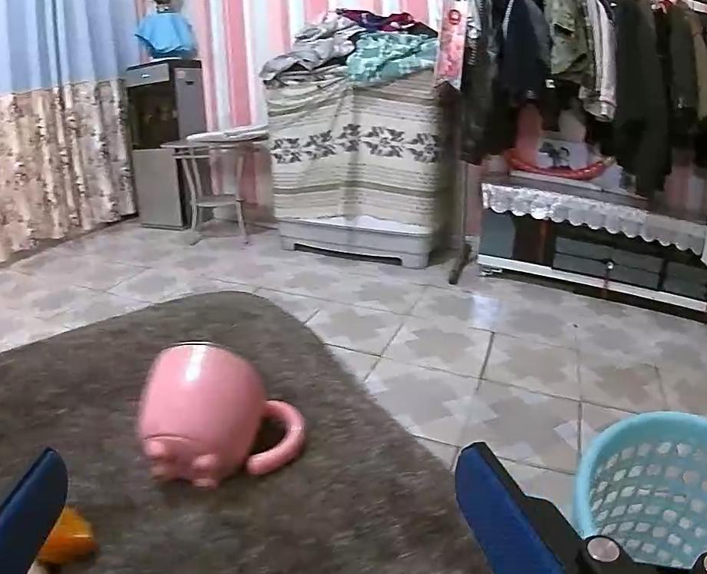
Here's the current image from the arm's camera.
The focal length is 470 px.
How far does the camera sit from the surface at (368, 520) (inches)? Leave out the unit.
9.7

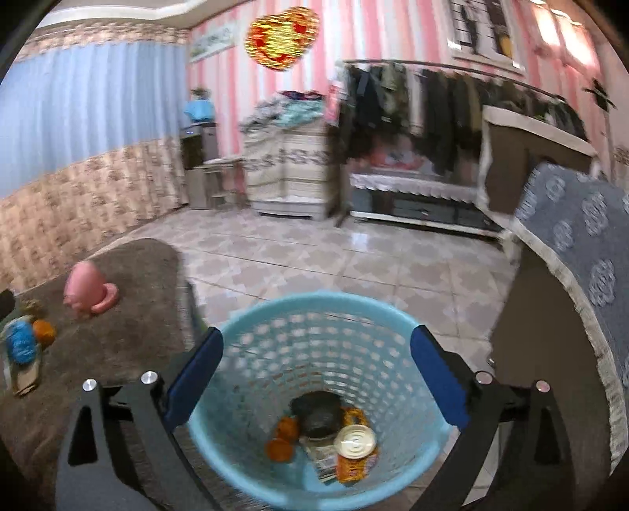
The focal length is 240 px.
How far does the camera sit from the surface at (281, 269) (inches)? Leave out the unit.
53.2

